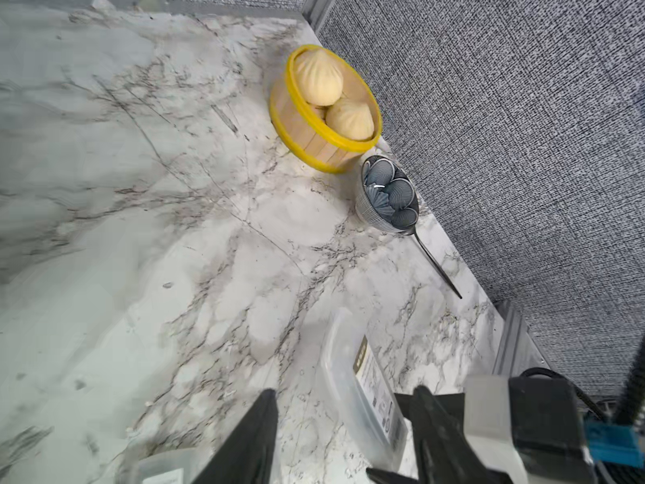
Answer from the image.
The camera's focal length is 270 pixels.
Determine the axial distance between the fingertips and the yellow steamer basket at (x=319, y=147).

Moving straight along its axis, the tool tip reaches the level of the yellow steamer basket after 32.2 cm.

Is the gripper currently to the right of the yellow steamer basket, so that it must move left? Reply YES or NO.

YES.

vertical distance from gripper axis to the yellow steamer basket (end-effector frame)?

To line the gripper up with the yellow steamer basket in its own frame, it must move 3.5 cm up.

